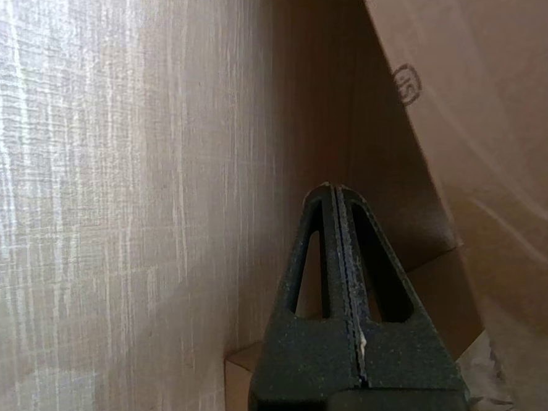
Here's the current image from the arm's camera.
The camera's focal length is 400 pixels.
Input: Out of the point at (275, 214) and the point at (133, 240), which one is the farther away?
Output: The point at (275, 214), by depth.
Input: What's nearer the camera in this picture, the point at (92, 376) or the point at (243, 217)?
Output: I'd say the point at (92, 376).
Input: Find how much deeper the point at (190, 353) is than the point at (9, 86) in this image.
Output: Around 2.0 in, I think.
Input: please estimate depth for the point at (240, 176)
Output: The depth is 7.9 in.
